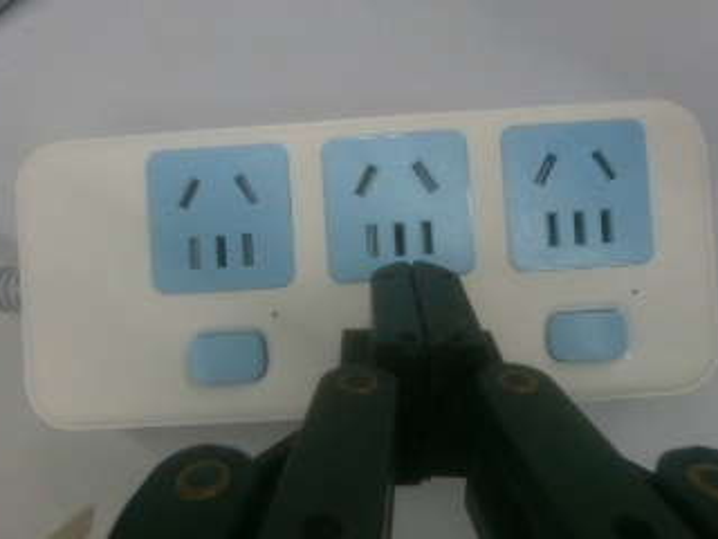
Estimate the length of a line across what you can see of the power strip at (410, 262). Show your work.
True span ≈ 16.3 cm
Edges: (23, 288), (710, 243)
Apparent span = sqrt((710 - 23)^2 + (288 - 243)^2) = 688 px
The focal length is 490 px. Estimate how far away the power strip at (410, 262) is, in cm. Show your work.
Distance from the camera = focal length * true span / apparent span = 490 * 16.3 / 688 = 11.6 cm
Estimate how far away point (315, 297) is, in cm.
11.4
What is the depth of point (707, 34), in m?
0.14
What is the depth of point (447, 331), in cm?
7.7
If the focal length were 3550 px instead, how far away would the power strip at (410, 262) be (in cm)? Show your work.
Distance from the camera = focal length * true span / apparent span = 3550 * 16.3 / 688 = 84.1 cm
